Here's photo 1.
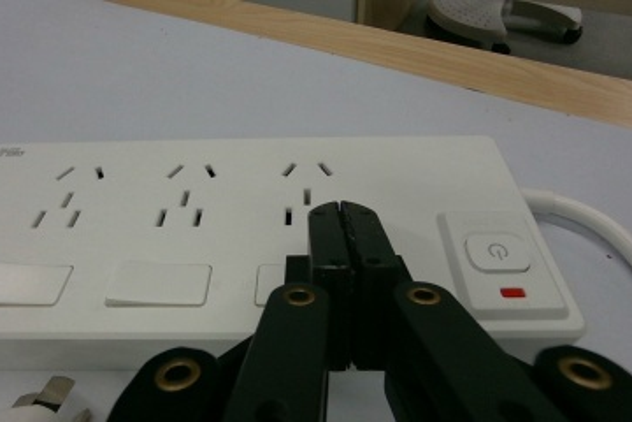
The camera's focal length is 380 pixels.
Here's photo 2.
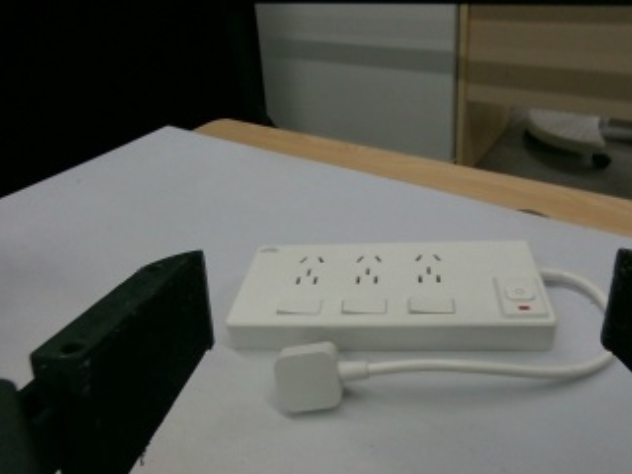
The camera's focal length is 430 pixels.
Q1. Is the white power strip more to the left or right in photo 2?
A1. right

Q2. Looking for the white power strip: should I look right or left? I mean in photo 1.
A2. left

